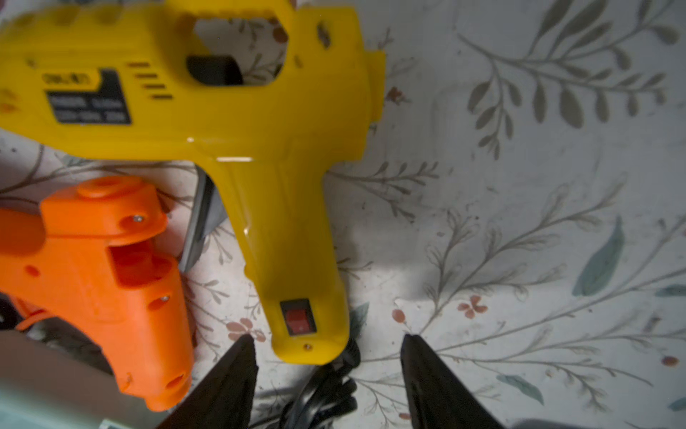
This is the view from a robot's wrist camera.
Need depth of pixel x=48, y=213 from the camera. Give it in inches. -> The depth is 3.2 inches.
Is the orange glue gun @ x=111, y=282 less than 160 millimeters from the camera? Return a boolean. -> True
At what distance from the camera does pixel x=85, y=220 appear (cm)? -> It's 8.2 centimeters away.
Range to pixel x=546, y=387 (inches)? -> Roughly 5.0 inches from the viewpoint.
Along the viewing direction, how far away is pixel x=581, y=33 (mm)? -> Approximately 71 millimeters.
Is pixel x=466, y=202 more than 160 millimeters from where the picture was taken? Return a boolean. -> False
